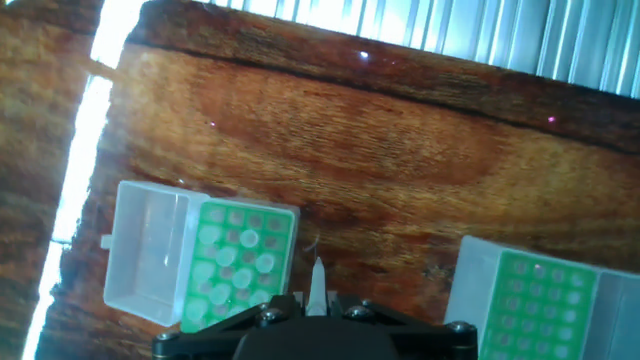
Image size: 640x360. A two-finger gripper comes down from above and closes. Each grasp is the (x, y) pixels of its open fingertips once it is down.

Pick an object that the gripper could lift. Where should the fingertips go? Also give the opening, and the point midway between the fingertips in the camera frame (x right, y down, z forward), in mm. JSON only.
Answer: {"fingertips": [[105, 240], [136, 246]], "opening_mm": 37, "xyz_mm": [-238, 79, 535]}

